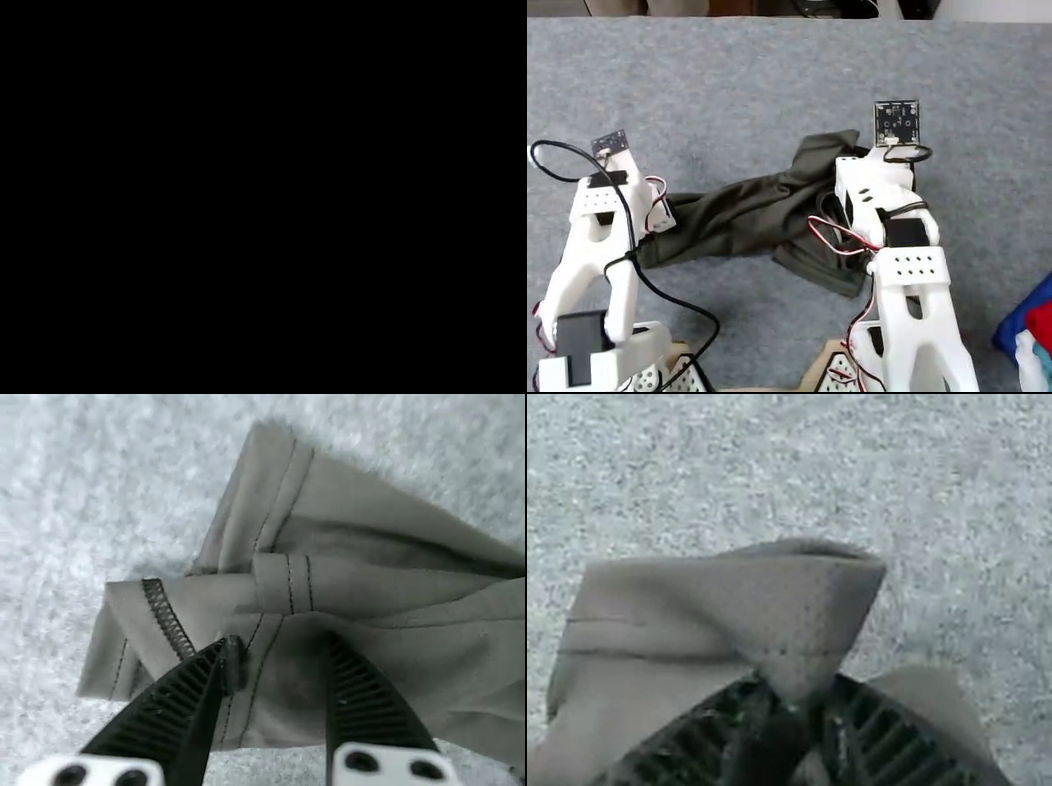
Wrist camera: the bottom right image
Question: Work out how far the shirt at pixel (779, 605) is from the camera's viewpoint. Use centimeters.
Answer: about 13.5cm

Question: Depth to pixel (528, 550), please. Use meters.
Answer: about 0.297m

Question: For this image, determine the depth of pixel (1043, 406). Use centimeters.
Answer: about 29.6cm

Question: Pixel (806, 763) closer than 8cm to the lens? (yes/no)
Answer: no

